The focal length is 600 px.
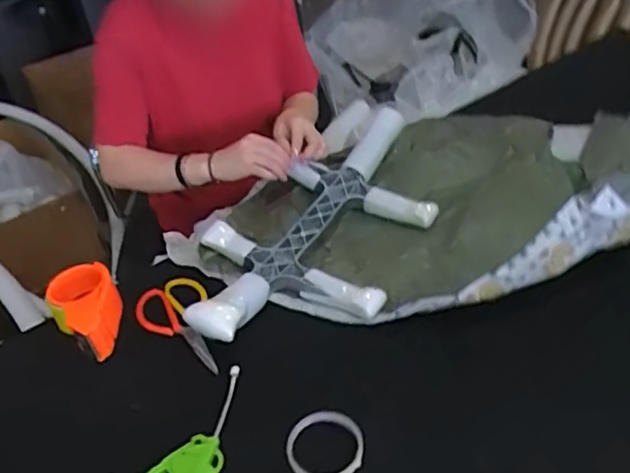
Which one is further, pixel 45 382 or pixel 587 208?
pixel 45 382

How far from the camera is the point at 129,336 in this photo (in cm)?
84.2

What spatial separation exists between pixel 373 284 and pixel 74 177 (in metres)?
1.33

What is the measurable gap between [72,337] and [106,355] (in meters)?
0.05

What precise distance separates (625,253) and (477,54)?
0.95 m

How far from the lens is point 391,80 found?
70.92 inches

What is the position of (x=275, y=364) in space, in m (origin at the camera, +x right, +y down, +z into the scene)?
(-0.051, 0.164, 0.778)

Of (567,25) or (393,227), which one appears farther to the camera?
(567,25)

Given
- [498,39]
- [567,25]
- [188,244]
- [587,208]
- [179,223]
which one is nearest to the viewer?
[587,208]

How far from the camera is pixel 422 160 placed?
1.08m

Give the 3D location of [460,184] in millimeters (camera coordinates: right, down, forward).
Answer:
(241, -86, 1000)

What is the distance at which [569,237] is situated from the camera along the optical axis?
28.48 inches

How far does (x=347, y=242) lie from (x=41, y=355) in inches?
18.44

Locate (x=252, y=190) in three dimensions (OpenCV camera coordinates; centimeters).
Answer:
(-10.6, -7.7, 102.6)

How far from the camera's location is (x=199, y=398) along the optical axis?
794 millimetres

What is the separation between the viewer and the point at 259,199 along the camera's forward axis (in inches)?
40.13

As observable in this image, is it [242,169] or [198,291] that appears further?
[242,169]

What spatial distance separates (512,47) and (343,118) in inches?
27.13

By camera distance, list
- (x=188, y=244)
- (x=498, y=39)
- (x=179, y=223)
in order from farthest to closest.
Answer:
1. (x=498, y=39)
2. (x=179, y=223)
3. (x=188, y=244)

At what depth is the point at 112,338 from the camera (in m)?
0.80

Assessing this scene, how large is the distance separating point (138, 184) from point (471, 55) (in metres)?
1.05

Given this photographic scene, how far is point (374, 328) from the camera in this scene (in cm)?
79.5

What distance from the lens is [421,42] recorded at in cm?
179.4
